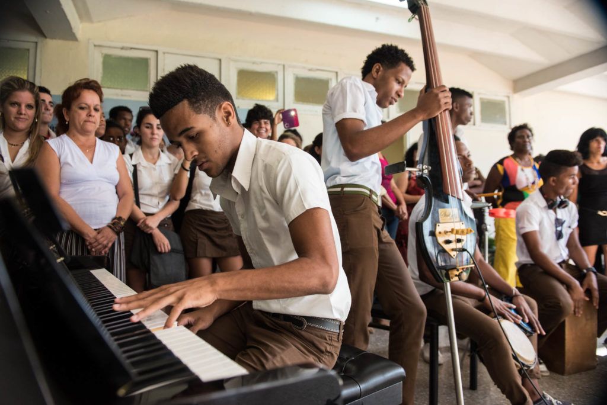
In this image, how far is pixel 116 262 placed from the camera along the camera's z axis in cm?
252

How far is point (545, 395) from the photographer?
6.96ft

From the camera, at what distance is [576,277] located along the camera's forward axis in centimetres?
321

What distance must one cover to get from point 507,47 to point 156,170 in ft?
23.8

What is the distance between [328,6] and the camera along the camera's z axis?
21.4ft

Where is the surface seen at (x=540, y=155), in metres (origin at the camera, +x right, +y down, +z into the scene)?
(3.24, -0.64, 5.93)

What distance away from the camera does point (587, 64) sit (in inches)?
301

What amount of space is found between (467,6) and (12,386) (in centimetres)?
699

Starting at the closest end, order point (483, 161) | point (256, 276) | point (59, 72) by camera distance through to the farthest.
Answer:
1. point (256, 276)
2. point (59, 72)
3. point (483, 161)

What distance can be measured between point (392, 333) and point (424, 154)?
34.7 inches

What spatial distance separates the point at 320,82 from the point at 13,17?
4.24m

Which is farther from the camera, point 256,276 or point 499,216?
point 499,216

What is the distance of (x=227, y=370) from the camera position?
0.69 meters

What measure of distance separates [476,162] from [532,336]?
6364mm

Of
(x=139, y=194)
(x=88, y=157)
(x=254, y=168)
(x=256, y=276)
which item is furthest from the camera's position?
(x=139, y=194)

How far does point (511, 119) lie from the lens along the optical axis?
8.85 meters

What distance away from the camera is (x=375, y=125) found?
2.20m

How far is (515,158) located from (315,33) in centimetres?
420

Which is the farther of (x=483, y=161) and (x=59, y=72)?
(x=483, y=161)

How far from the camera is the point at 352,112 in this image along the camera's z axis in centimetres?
206

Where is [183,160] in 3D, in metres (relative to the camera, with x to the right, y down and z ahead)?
(-0.87, -0.31, 3.15)

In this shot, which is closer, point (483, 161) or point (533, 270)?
point (533, 270)

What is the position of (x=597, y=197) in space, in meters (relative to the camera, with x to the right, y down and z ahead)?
(2.58, -0.04, 3.80)
